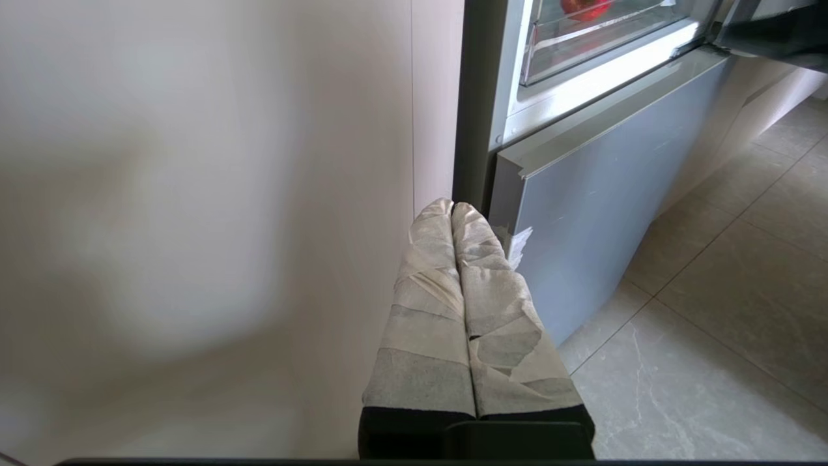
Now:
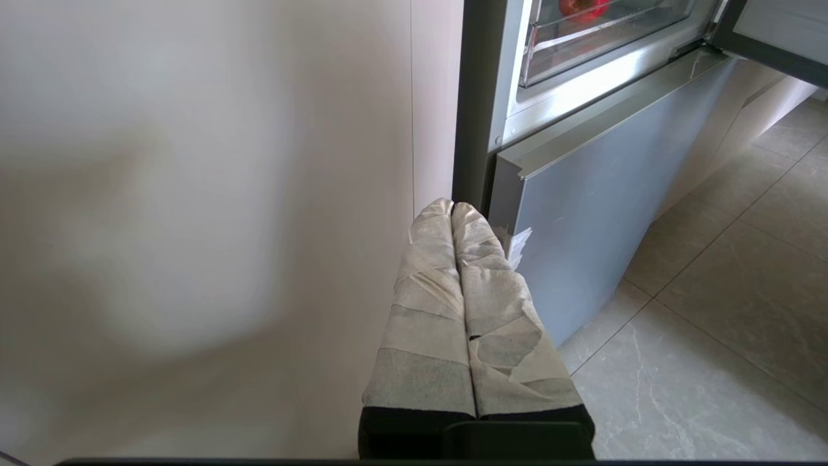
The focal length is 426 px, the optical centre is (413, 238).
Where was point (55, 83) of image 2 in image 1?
[52, 81]
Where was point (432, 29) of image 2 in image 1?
[432, 27]
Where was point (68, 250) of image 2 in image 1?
[66, 250]
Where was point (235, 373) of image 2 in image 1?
[234, 372]
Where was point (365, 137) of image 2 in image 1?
[365, 136]
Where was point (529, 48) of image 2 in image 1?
[530, 47]
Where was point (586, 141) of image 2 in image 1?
[587, 140]
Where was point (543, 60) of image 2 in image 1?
[544, 59]
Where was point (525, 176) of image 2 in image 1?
[526, 175]
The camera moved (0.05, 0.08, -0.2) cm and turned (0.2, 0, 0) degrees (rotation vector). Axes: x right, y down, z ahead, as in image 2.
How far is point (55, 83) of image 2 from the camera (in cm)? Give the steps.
Match in image 1: (52, 81)
Lens distortion: small
Without the rotation = (52, 81) rotated by (-0.2, 0, 0) degrees = (52, 83)
Parallax in x = 52 − 55 = -3 px, too small to triangulate
Depth by eye ≈ 24.1 cm
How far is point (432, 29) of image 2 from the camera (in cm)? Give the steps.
Match in image 1: (432, 27)
Lens distortion: small
Without the rotation = (432, 27) rotated by (-0.2, 0, 0) degrees = (432, 29)
Parallax in x = 432 − 432 = 0 px, too small to triangulate
Depth by eye ≈ 39.6 cm
